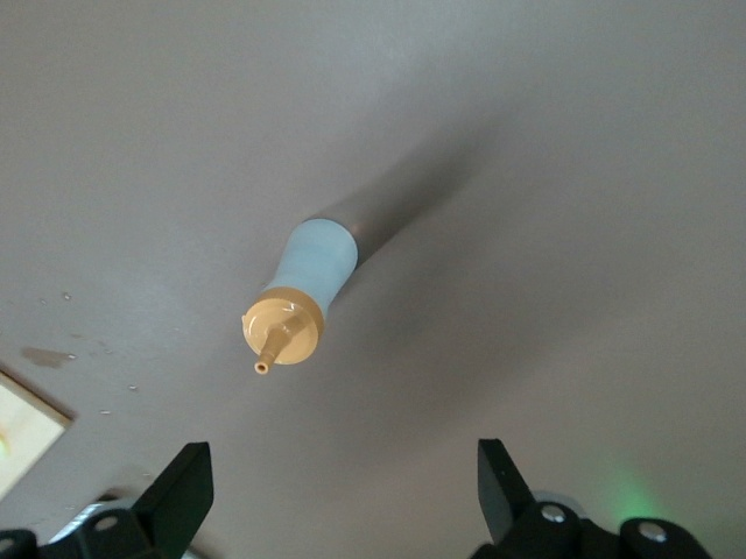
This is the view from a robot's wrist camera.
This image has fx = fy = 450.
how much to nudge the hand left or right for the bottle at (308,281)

38mm to the left

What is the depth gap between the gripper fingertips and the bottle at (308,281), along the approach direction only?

~179mm

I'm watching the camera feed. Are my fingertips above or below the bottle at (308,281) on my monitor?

below

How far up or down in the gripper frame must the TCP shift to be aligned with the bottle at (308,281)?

39mm up

